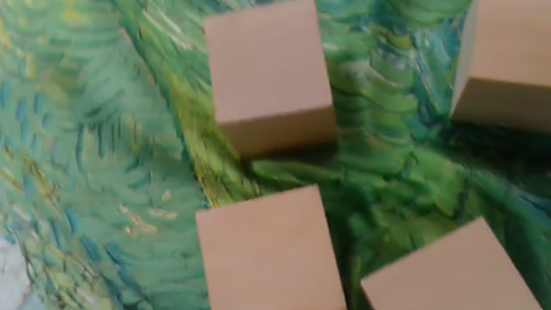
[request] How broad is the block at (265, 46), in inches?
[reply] 2.2 in
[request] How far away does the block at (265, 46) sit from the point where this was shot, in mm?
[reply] 286 mm
